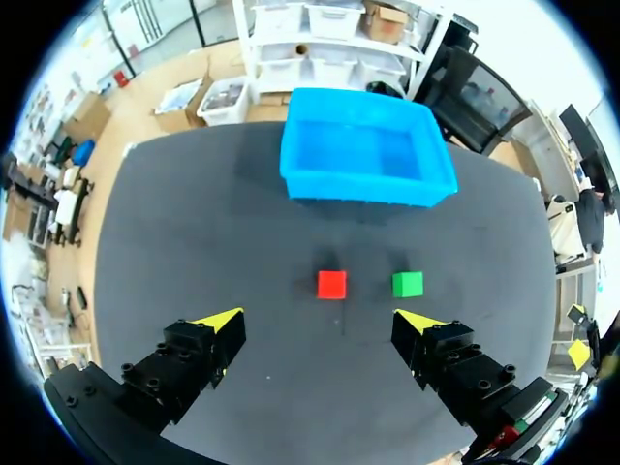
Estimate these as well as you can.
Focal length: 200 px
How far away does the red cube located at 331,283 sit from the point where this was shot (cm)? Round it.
About 22 cm from the camera.

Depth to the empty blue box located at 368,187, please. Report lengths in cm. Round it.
Roughly 24 cm.

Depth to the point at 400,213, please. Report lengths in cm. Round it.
Looks like 28 cm.

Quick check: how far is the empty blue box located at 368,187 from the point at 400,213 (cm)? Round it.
I'd say 8 cm.

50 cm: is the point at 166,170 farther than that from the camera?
Nope.

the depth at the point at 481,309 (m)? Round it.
Looks like 0.25 m.

